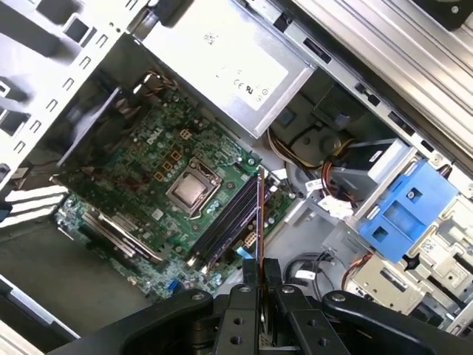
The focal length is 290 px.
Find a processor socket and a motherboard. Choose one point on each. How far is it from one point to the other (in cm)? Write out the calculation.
Processor socket: pixel (196, 185), depth ≈ 39.2 cm
Motherboard: pixel (165, 211), depth ≈ 40.0 cm
Gap in the image plane ≈ 5.6 cm
Depth gap = 40.0 - 39.2 = 0.8 cm
Straight-line distance = √(gap in the image plane² + depth gap²) = √(5.6² + 0.8²) = 5.7 cm
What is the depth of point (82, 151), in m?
0.276
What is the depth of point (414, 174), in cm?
24.0
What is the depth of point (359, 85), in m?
0.236
